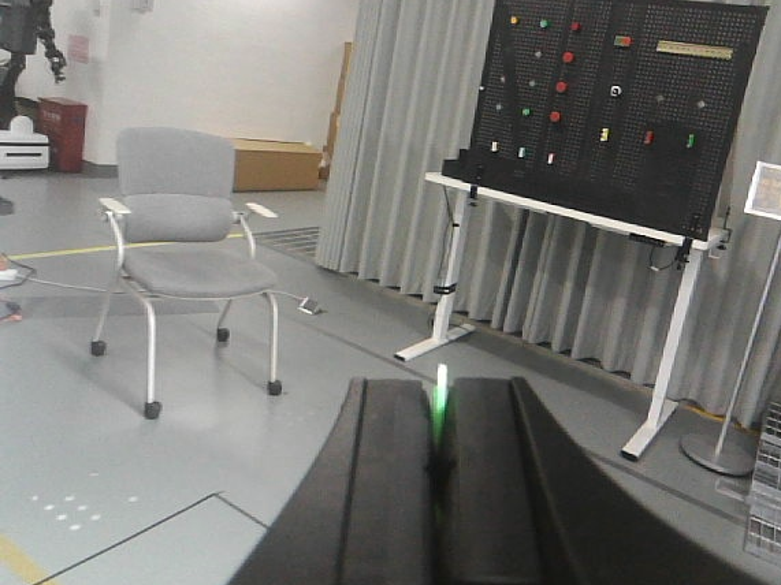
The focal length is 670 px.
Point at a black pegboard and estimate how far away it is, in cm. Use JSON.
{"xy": [612, 93], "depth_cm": 239.2}
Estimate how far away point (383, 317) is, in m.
3.364
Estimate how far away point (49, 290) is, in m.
2.953
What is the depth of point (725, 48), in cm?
219.7
